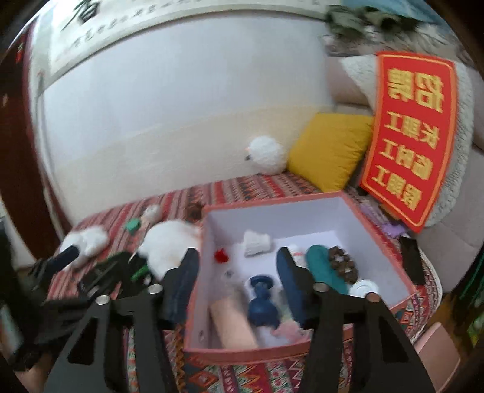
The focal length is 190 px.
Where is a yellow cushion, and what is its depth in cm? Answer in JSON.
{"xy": [330, 148], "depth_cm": 62.4}
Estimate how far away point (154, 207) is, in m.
0.61
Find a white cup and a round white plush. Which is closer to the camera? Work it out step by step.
White cup: pixel (256, 243), depth ~ 42.6 cm
Round white plush: pixel (266, 154), depth ~ 78.8 cm
Depths: 42.6 < 78.8
Closer to the camera: white cup
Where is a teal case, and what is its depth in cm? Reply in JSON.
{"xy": [325, 269], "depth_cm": 32.7}
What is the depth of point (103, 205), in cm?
86.1
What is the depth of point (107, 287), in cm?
38.1
